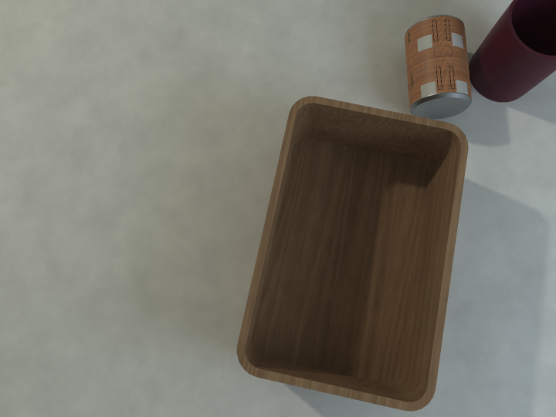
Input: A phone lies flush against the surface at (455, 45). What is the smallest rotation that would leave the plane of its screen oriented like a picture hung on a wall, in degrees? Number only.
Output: 71
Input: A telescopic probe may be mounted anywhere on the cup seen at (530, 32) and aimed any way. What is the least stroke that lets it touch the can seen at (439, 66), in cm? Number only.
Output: 2
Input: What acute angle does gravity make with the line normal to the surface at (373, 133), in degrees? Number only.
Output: 90
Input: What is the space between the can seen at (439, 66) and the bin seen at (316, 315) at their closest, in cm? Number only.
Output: 5
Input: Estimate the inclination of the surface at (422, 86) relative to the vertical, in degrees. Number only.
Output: 38
